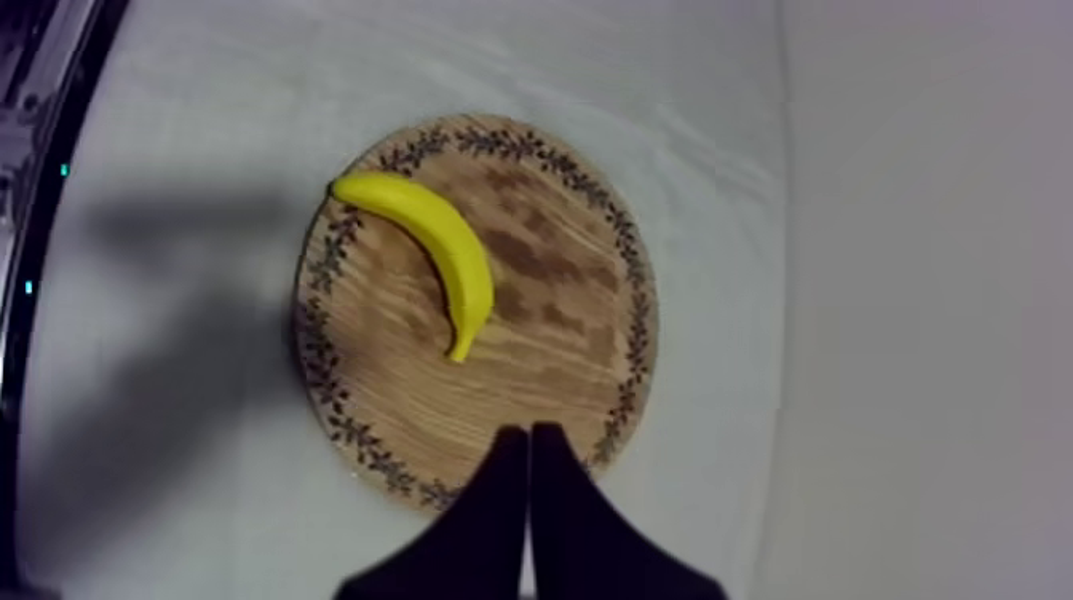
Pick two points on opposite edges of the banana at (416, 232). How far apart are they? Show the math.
True size ≈ 12.5 cm
Edge pixels: (374, 172), (482, 324)
Size in pixels = sqrt((482 - 374)^2 + (324 - 172)^2) = 186 px
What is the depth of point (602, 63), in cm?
53.3
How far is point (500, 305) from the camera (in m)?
0.46
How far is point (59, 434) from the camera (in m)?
0.28
